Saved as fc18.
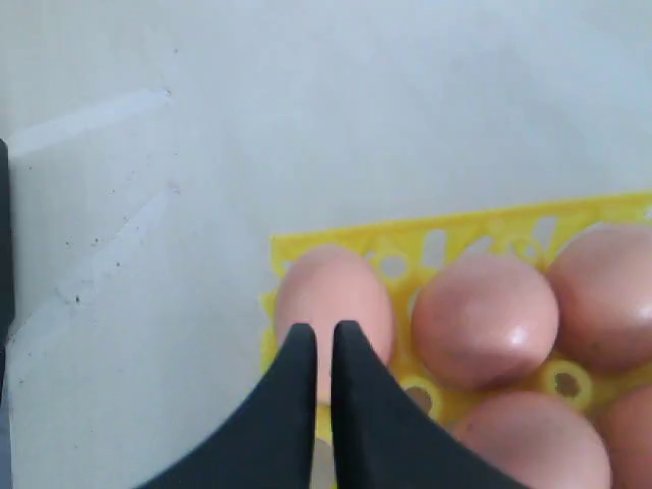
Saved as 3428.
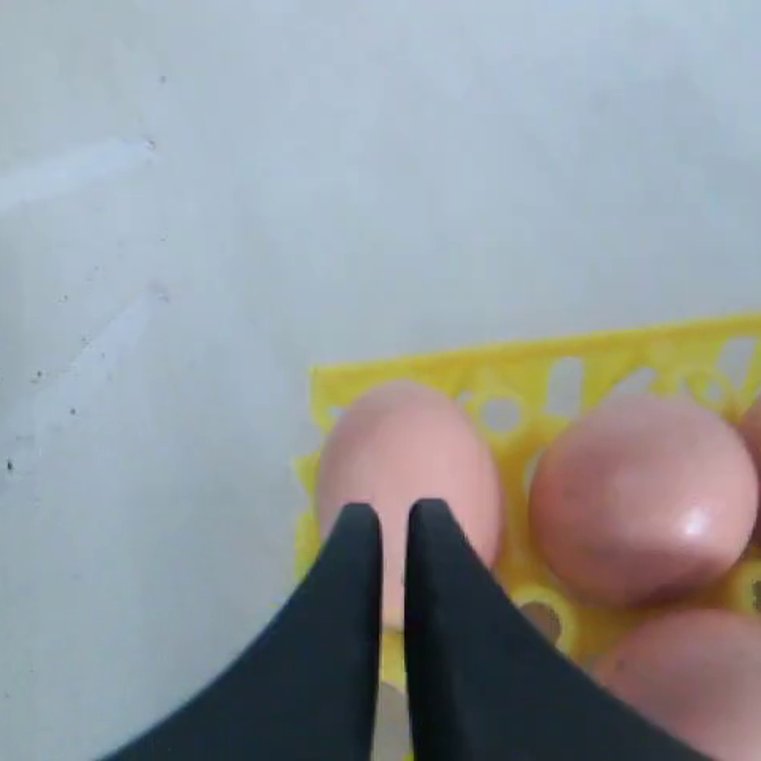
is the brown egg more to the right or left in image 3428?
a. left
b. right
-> b.
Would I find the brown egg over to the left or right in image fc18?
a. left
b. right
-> b.
